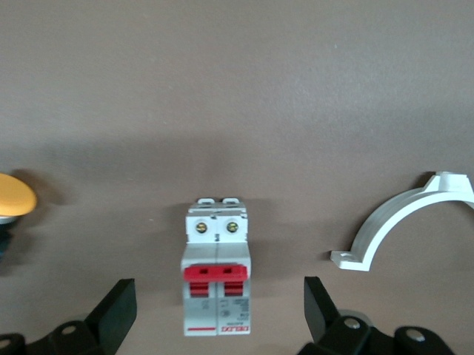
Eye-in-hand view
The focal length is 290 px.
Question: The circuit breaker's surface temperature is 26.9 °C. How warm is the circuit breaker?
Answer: 26.9 °C

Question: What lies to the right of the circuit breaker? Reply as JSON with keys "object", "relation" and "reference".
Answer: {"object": "white curved piece", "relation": "right of", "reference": "circuit breaker"}

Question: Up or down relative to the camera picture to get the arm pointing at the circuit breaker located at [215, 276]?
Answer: Up

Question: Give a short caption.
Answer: A circuit breaker with a red switch and a white curved piece lie on a grey-brown surface near black gripper fingers.

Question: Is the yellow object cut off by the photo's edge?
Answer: Yes, it is.

